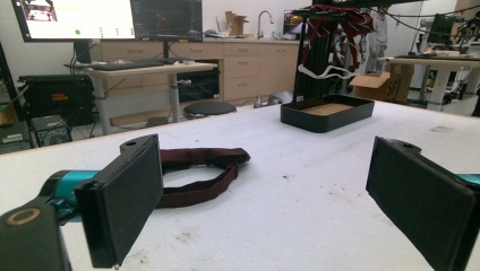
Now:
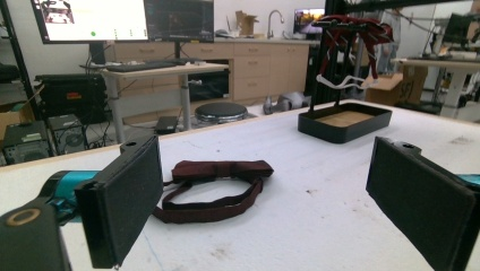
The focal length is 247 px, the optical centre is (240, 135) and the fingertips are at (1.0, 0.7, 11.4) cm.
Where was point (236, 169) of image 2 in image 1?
[210, 156]
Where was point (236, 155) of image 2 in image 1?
[214, 144]
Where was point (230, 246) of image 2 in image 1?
[197, 230]
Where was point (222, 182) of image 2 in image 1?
[197, 169]
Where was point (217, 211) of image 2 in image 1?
[187, 196]
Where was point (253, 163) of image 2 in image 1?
[229, 149]
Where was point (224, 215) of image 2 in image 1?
[194, 200]
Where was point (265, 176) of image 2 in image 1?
[240, 162]
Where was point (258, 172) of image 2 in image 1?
[233, 157]
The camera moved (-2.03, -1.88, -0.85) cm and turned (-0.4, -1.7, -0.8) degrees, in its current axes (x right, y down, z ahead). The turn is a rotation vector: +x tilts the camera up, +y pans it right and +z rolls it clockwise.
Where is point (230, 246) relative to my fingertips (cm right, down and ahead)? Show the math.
Same point in image 1: (197, 230)
Lens distortion: small
Corrected for the turn = (197, 230) rotated by (0.4, 1.7, 0.8) degrees = (203, 227)
Parallax in x = 203 − 230 = -27 px
Pixels from centre = 203 − 240 = -37 px
Depth = (focal length × move right − pixels from centre × move ahead) / parallax = (247 × (-2.03) − (-37) × (-0.85)) / (-27) = (-501.41 − 31.45) / (-27) = -532.86 / (-27) = 19.7 cm
Right of the camera = (x − centre x) × depth / focal length = (230 − 240) × 19.7 / 247 = -0.8 cm
Down from the camera = (y − centre y) × depth / focal length = (246 − 135) × 19.7 / 247 = 8.9 cm
From the fingertips = (right, down, depth) − fingertips = (-0.8, 8.9, 19.7) − (1.0, 0.7, 11.4) = (-1.8, 8.2, 8.3) cm
Is that point where the fingertips would close? no
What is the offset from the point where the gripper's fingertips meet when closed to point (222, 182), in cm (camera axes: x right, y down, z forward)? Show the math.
Same point in image 1: (197, 169)
Lens distortion: small
Corrected for the turn = (197, 169) rotated by (0.4, 1.7, 0.8) degrees = (204, 167)
Parallax in x = 204 − 222 = -18 px
Pixels from centre = 204 − 240 = -36 px
Depth = (focal length × move right − pixels from centre × move ahead) / parallax = (247 × (-2.03) − (-36) × (-0.85)) / (-18) = (-501.41 − 30.6) / (-18) = -532.01 / (-18) = 29.6 cm
Right of the camera = (x − centre x) × depth / focal length = (222 − 240) × 29.6 / 247 = -2.2 cm
Down from the camera = (y − centre y) × depth / focal length = (182 − 135) × 29.6 / 247 = 5.6 cm
From the fingertips = (right, down, depth) − fingertips = (-2.2, 5.6, 29.6) − (1.0, 0.7, 11.4) = (-3.2, 4.9, 18.2) cm
Is that point where the fingertips would close? no
